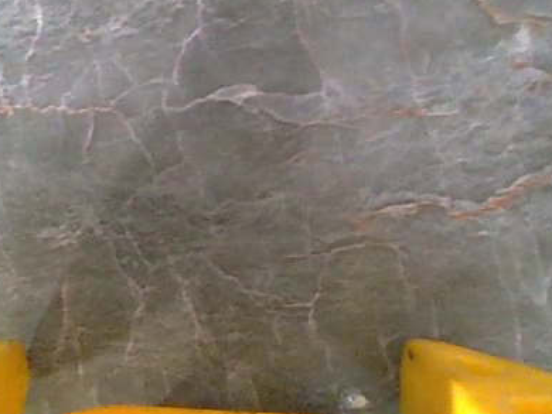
[request] Where along the depth axis is the spot at (136, 2), counting from the camera?
(a) 36 millimeters (b) 79 millimeters
[reply] (b) 79 millimeters
[request] What is the distance between the camera and the spot at (204, 149)?
(a) 43 millimeters (b) 86 millimeters (c) 170 millimeters
[reply] (b) 86 millimeters
[request] Need depth of the spot at (147, 21) from the camera.
(a) 80 millimeters (b) 52 millimeters
[reply] (a) 80 millimeters
[request] How far does the spot at (147, 21) sit from the spot at (136, 2)?
[reply] 3 millimeters
[request] What distance separates the spot at (258, 199) from the camera?
(a) 89 millimeters (b) 144 millimeters
[reply] (a) 89 millimeters
